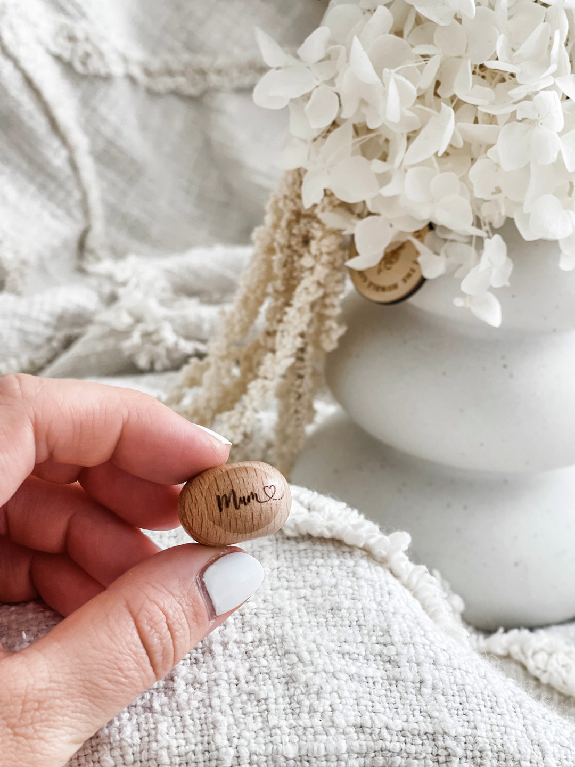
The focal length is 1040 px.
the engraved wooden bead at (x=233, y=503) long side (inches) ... 1.0
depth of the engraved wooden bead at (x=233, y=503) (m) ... 0.239
